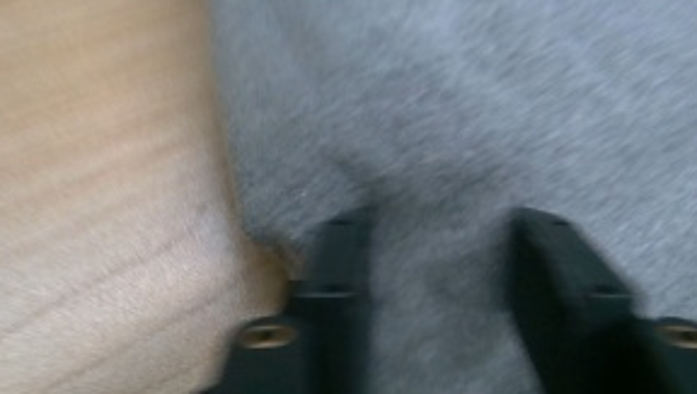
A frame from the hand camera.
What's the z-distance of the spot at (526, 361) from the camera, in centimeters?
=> 9.2 cm
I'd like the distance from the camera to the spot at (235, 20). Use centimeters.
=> 12.6 cm
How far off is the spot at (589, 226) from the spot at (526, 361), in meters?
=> 0.040 m
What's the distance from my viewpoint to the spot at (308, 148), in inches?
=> 4.3 in
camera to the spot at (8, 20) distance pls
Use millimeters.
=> 136 mm
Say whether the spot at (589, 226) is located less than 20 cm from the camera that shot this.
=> yes
